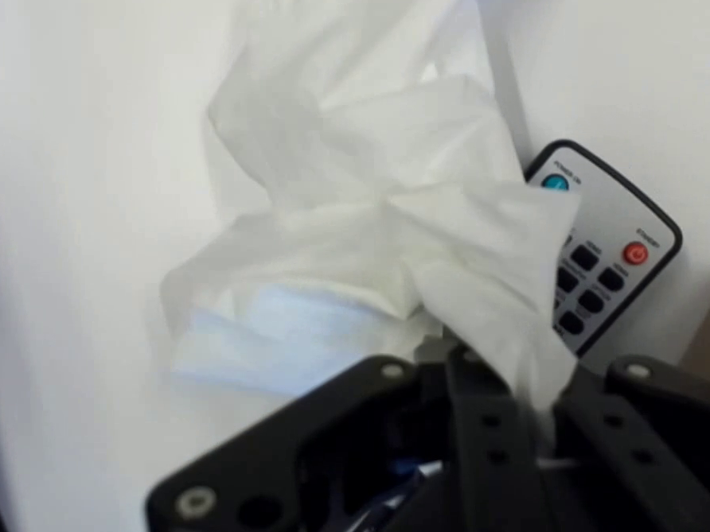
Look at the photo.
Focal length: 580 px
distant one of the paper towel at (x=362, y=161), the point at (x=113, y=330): the point at (x=113, y=330)
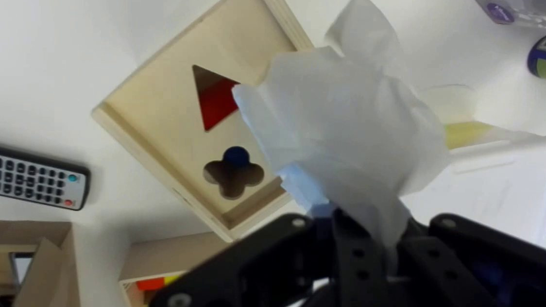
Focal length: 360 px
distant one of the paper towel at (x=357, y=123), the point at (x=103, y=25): the point at (x=103, y=25)
